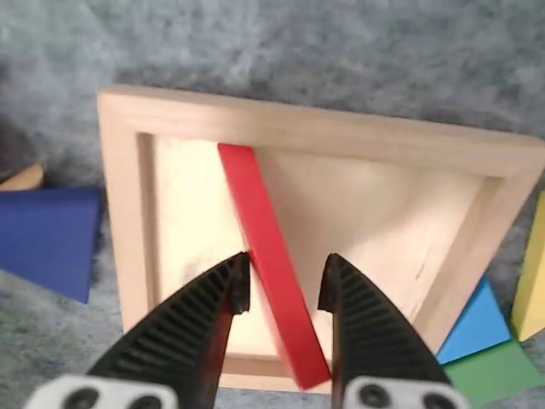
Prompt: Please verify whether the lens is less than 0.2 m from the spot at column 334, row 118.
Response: Yes.

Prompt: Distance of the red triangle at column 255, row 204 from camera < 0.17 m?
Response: Yes.

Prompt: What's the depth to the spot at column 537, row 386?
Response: 0.187 m.

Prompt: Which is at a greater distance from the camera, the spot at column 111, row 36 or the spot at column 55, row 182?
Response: The spot at column 55, row 182.

